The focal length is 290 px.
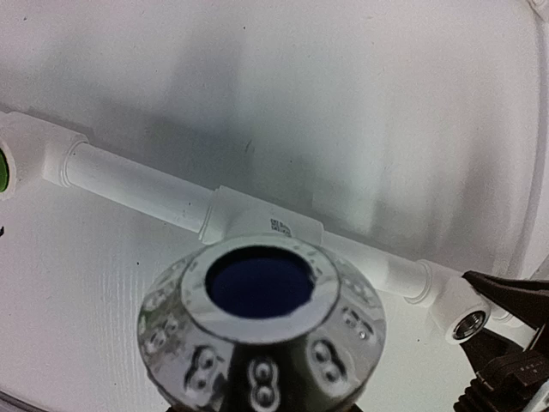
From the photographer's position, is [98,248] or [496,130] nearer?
[98,248]

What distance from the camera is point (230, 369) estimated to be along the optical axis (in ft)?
0.193

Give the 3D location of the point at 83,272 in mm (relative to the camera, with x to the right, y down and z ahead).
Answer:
(-123, 48, 165)

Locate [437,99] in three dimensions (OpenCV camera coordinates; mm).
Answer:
(138, -82, 199)

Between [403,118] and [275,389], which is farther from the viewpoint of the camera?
[403,118]

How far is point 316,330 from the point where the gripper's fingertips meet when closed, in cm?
3.8

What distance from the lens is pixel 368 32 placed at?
0.615 feet

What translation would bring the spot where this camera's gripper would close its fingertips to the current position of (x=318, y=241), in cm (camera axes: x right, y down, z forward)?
(2.8, -3.0, 6.2)

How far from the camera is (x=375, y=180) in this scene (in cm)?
19.3

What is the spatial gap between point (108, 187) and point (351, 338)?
5.30 inches

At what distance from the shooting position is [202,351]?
2.43 inches

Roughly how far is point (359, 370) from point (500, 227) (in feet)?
0.837

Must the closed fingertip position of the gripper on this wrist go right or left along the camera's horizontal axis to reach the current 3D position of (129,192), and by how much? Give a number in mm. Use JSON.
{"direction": "left", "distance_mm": 72}

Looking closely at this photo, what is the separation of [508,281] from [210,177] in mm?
217

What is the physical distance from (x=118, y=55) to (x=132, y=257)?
5.27 inches

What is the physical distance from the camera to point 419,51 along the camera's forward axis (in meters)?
0.195

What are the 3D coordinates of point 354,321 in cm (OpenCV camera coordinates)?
(2.3, 3.1, 6.9)

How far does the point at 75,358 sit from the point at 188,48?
237 millimetres

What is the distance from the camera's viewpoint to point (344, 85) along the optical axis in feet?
0.611

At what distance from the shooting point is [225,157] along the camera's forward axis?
0.580ft

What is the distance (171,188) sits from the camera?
14.7cm

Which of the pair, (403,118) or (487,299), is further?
(403,118)

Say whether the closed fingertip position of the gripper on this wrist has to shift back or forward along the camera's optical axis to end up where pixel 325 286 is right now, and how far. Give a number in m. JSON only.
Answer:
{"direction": "back", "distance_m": 0.019}

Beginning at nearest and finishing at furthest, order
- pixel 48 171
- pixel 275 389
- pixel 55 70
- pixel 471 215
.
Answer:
1. pixel 275 389
2. pixel 48 171
3. pixel 55 70
4. pixel 471 215

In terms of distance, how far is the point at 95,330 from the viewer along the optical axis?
16.8 cm

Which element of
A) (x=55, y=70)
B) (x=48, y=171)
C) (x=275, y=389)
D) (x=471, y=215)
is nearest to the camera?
(x=275, y=389)

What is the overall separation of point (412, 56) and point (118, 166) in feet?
0.734
